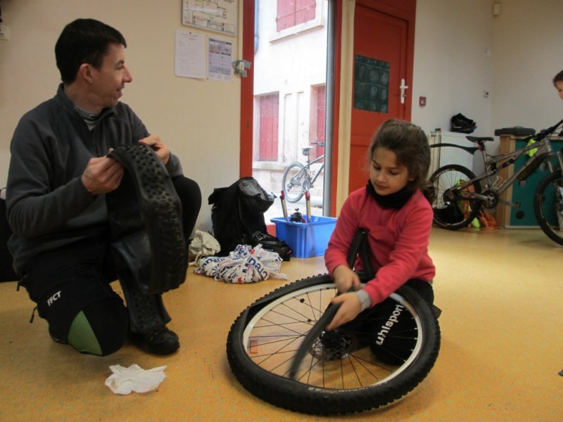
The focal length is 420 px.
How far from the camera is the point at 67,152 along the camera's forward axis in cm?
118

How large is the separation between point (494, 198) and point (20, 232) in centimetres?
362

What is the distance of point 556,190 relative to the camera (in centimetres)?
323

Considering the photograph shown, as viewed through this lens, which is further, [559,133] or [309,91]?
[309,91]

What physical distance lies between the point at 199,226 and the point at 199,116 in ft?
2.32

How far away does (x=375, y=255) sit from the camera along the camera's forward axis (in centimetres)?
130

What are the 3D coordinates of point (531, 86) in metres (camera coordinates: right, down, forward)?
(2.71, -1.35, 4.57)

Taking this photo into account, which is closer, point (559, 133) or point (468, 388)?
point (468, 388)

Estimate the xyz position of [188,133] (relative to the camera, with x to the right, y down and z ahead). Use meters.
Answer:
(-0.59, -0.49, 2.68)

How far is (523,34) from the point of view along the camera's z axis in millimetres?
4621

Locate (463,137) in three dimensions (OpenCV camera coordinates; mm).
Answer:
(1893, -765, 4387)

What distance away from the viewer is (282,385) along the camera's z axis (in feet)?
3.08

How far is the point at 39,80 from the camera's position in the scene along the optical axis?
83.6 inches

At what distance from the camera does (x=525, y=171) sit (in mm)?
3516

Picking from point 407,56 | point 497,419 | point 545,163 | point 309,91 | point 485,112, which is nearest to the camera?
point 497,419

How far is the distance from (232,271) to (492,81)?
4.32m

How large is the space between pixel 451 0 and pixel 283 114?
313cm

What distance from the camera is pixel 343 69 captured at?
3533 millimetres

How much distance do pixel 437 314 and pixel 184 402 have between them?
0.77 metres

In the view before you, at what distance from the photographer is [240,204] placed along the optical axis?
2.55m

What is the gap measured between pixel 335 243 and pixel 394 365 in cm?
39

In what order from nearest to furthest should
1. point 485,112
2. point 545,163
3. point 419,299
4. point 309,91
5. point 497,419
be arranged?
1. point 497,419
2. point 419,299
3. point 545,163
4. point 485,112
5. point 309,91
